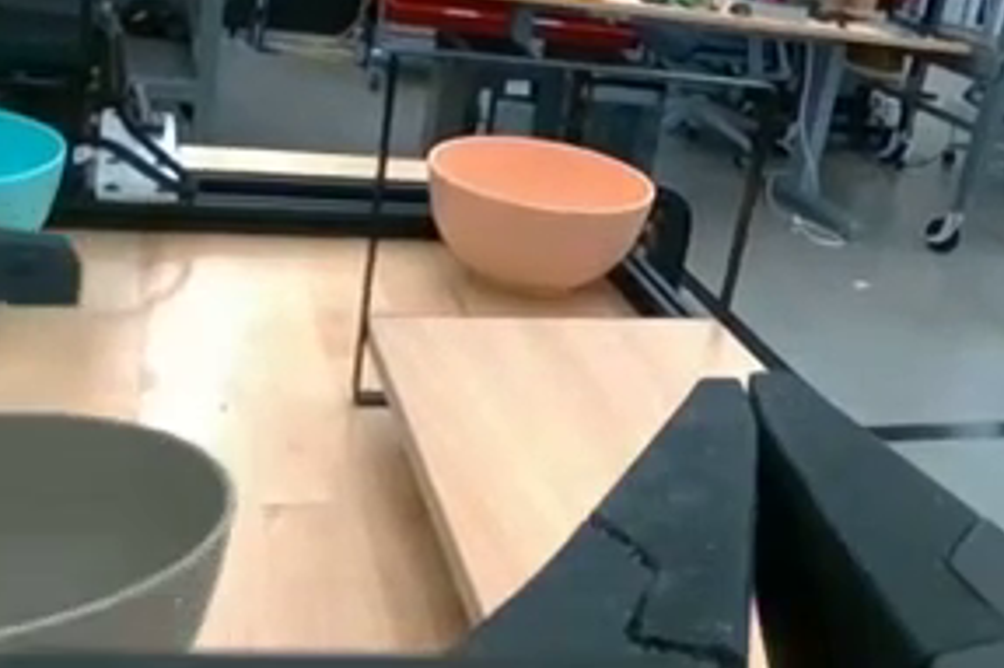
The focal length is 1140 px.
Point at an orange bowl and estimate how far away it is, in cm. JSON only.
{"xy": [540, 211], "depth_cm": 66.7}
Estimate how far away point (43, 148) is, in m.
0.64
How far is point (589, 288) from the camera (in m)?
0.75
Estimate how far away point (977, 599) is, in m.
0.06
